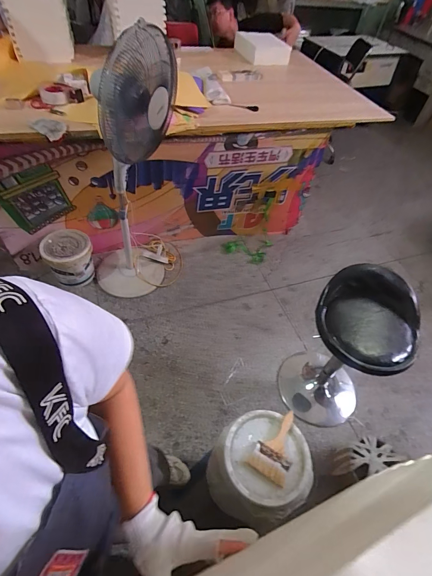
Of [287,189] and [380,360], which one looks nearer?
[380,360]

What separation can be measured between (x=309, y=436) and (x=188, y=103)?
5.247ft

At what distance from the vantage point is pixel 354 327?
3.519ft

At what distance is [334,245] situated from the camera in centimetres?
216.2

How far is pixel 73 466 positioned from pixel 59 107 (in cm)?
158.4

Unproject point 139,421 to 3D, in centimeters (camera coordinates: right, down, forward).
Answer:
(-11.3, 19.6, 45.8)

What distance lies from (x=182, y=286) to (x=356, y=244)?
127.0 cm

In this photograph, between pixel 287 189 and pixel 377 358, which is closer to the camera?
pixel 377 358

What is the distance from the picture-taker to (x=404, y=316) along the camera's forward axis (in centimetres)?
109.4

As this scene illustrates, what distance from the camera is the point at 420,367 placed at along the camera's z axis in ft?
5.362

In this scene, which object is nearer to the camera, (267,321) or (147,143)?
(147,143)

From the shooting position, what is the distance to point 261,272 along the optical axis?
1.949 metres

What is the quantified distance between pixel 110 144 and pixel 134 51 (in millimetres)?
303

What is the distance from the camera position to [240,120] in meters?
1.516

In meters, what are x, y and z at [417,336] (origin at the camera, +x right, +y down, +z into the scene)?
(0.689, 0.165, 1.068)

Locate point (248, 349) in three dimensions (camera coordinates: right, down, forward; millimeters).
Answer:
(167, 320, 1621)

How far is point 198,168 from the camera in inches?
64.46

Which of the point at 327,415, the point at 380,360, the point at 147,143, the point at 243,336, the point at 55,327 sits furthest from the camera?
the point at 243,336

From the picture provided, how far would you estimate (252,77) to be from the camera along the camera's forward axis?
6.248 ft

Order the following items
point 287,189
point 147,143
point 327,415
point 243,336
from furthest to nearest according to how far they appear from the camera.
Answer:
point 287,189 → point 243,336 → point 327,415 → point 147,143

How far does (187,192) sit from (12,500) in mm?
1690

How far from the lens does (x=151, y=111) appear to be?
109.9 cm

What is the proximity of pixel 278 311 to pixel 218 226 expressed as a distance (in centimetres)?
69.2
